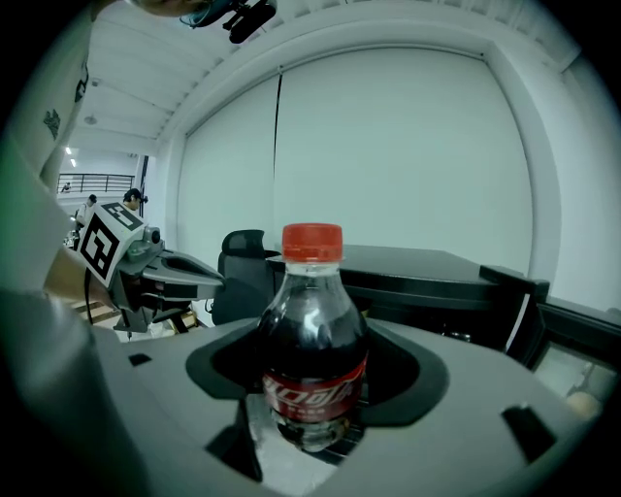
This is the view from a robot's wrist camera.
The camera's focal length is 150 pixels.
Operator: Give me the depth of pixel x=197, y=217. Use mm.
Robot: ~1434 mm.
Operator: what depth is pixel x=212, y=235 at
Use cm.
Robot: ~132.3 cm.
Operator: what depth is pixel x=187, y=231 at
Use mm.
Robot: ~1574 mm.
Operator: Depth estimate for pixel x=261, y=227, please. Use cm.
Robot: ~105.0 cm.
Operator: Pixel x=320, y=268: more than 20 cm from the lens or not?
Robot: No.
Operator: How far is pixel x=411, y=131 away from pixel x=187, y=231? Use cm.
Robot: ~242.1 cm.
